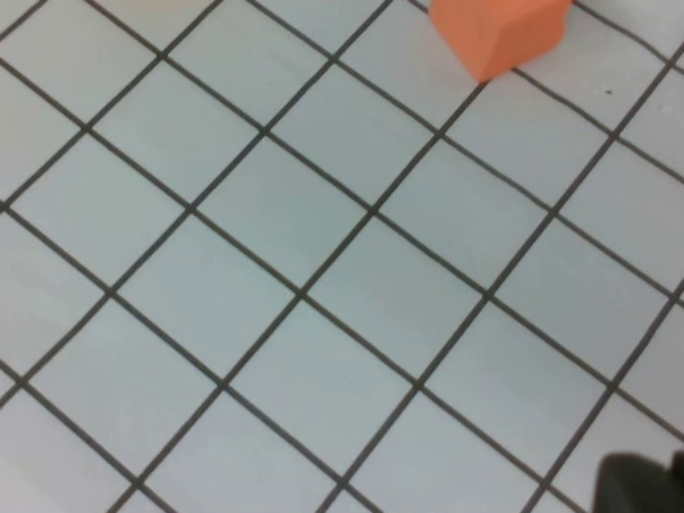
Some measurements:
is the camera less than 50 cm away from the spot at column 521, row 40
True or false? true
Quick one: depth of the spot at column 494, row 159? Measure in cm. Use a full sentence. Relative to the camera, the spot at column 494, row 159 sits at a depth of 34.3 cm.
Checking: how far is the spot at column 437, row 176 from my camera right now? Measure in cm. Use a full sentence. The camera is separated from the spot at column 437, row 176 by 33.8 cm.
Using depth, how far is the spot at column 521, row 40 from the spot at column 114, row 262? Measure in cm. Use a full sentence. Measured in 3D, the distance from the spot at column 521, row 40 to the spot at column 114, row 262 is 16.1 cm.
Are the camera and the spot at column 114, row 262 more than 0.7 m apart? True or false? false
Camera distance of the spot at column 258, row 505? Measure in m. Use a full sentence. Seen from the camera, the spot at column 258, row 505 lies at a depth of 0.287 m.
